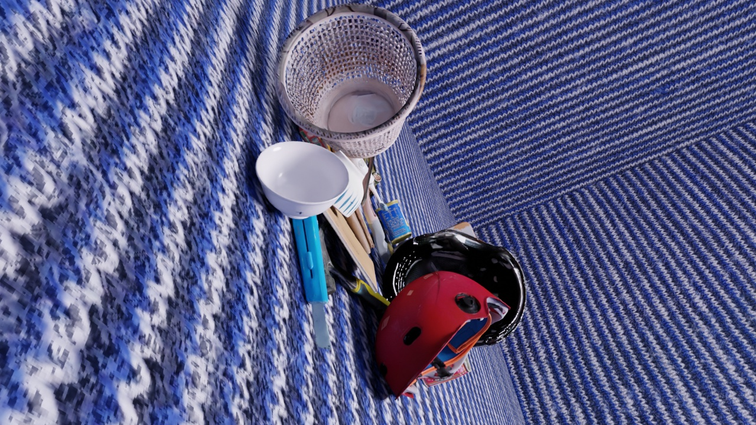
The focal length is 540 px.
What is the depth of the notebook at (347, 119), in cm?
108.0
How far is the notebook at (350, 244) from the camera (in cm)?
85.6
